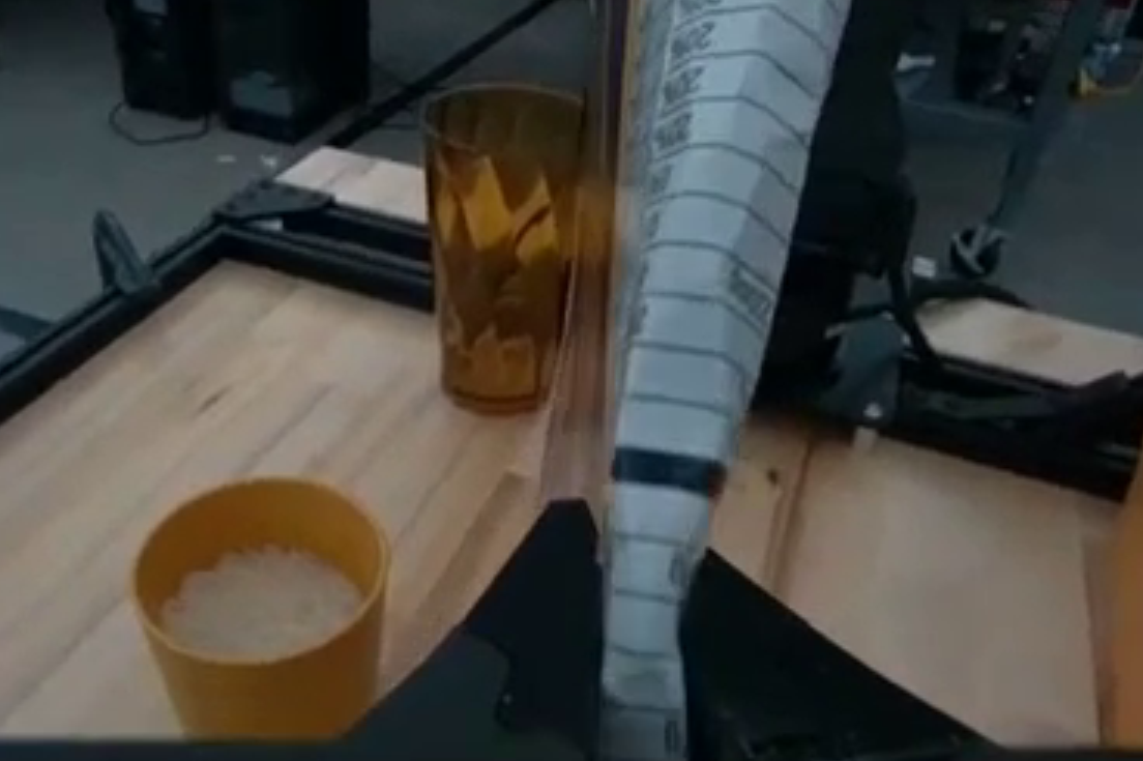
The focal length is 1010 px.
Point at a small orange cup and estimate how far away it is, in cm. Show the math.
Pixel: (299, 697)
Edges: (138, 608), (383, 608)
Size in the image = 383 - 138 = 245 px
Physical size ≈ 7.6 cm
Depth = focal length × physical size / size in the image = 1010 × 7.6 / 245 = 31.3 cm
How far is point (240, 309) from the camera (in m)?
0.620
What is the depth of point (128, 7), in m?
2.673
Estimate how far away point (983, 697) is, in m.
0.417
